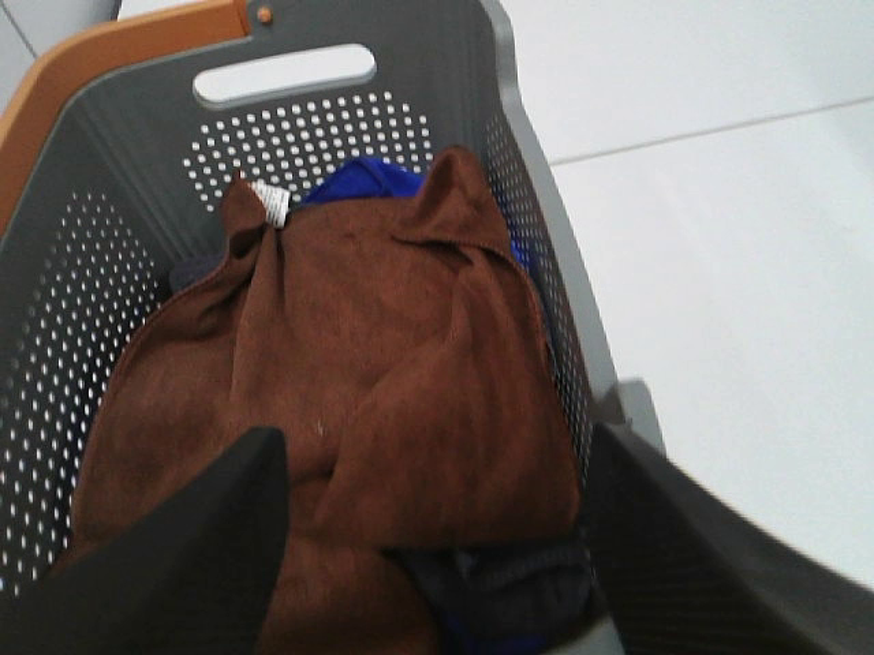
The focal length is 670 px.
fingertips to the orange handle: 15.0 inches
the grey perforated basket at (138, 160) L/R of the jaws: Left
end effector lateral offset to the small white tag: 4.1 inches left
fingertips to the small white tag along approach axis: 14.1 inches
